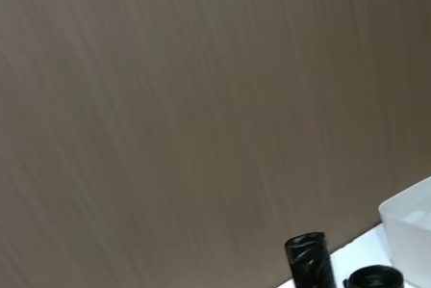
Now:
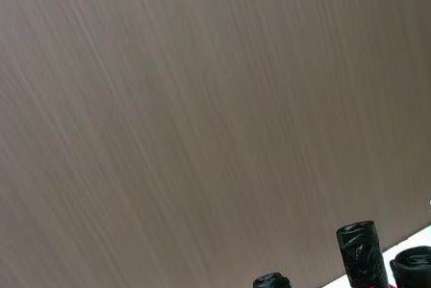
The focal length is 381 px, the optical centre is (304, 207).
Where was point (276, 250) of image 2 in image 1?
[218, 258]
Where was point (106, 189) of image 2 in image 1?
[13, 193]
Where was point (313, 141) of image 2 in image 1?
[259, 140]
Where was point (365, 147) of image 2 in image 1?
[313, 148]
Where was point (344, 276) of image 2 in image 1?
[290, 282]
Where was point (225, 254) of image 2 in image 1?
[161, 264]
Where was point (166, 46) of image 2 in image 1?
[90, 27]
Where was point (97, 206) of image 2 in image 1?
[2, 214]
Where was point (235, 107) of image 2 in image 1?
[172, 101]
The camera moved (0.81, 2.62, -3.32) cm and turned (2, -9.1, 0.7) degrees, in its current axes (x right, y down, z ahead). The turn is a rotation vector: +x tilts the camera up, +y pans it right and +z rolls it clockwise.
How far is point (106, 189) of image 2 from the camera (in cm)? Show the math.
Same point in image 1: (13, 193)
Lens distortion: too large to triangulate
Depth by eye ≈ 47.9 cm
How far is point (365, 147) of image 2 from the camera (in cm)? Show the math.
Same point in image 1: (313, 148)
Lens distortion: small
Corrected for the turn = (313, 148) rotated by (-2, 9.1, -0.7) degrees = (373, 160)
Parallax in y = 160 - 147 = 13 px
Pixels from centre = 160 - 207 = -47 px
Depth = (focal length × move down - pixels from centre × move ahead) / parallax = (381 × 2.62 - (-47) × (-3.32)) / 13 = (998.22 - 156.04) / 13 = 842.18 / 13 = 64.8 cm
